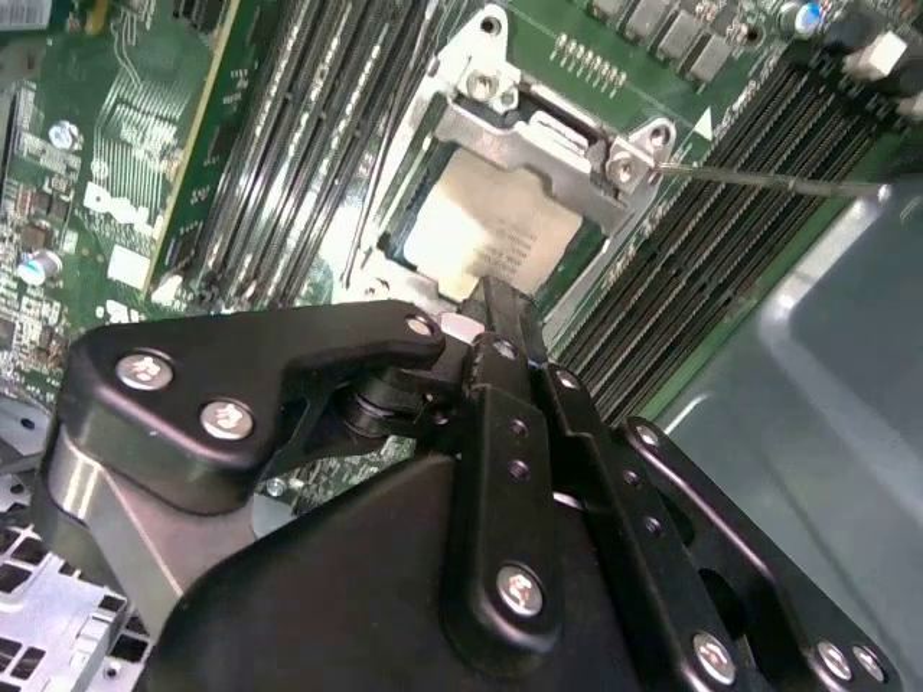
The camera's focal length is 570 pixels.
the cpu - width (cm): 4.3
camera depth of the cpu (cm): 16.9
